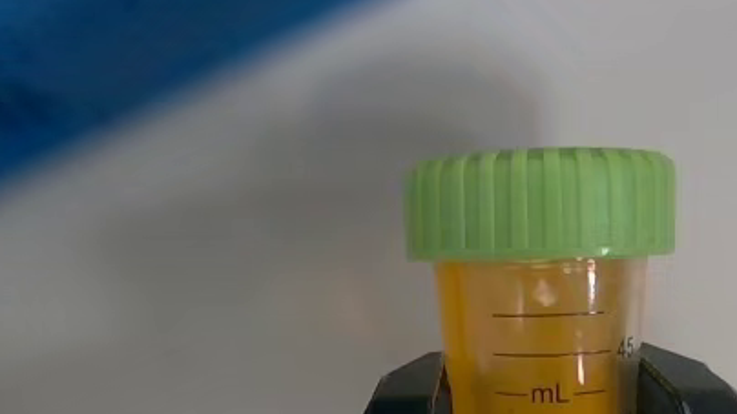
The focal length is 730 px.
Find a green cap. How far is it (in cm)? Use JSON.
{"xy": [540, 201], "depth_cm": 7.9}
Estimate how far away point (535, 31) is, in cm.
12.8
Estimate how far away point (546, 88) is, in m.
0.128
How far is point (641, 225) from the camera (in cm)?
8.3
